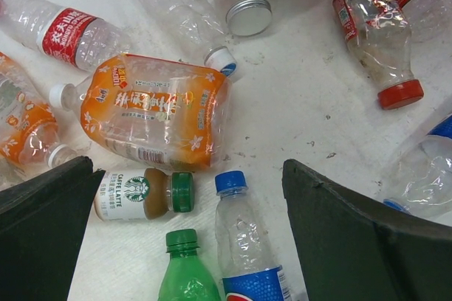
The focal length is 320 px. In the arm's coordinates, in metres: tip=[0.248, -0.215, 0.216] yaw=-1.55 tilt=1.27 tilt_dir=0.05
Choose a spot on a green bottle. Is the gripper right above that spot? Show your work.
Green bottle: at (187, 285)
Going straight down, the gripper lands at: (212, 216)
Offset right in the image ≈ -0.019 m
Offset up in the image ≈ -0.064 m
Image right, in the arm's axes = (cos(yaw), sin(yaw)) = (cos(-1.55), sin(-1.55)) = (0.021, -1.000)
Image up, in the arm's axes = (-sin(yaw), cos(yaw)) = (1.000, 0.021)
Move = offset right × image right + offset up × image up = -0.019 × (0.021, -1.000) + (-0.064) × (1.000, 0.021) = (-0.064, 0.018) m
Target = tip + move = (0.248, -0.215) + (-0.064, 0.018) = (0.184, -0.197) m
Length of the move = √((-0.064)² + 0.018²) = 0.066 m
Lined up (within 0.02 m)? 0.066 ≥ 0.02, so no
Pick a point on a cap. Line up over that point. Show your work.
Cap: at (402, 94)
Going straight down, the gripper lands at: (212, 216)
Offset right in the image ≈ 0.196 m
Offset up in the image ≈ 0.115 m
Image right, in the arm's axes = (cos(yaw), sin(yaw)) = (cos(-1.55), sin(-1.55)) = (0.021, -1.000)
Image up, in the arm's axes = (-sin(yaw), cos(yaw)) = (1.000, 0.021)
Move = offset right × image right + offset up × image up = 0.196 × (0.021, -1.000) + 0.115 × (1.000, 0.021) = (0.119, -0.194) m
Target = tip + move = (0.248, -0.215) + (0.119, -0.194) = (0.367, -0.409) m
Length of the move = √(0.119² + (-0.194)²) = 0.228 m
Lined up to begin with (within 0.02 m)? 0.228 ≥ 0.02, so no
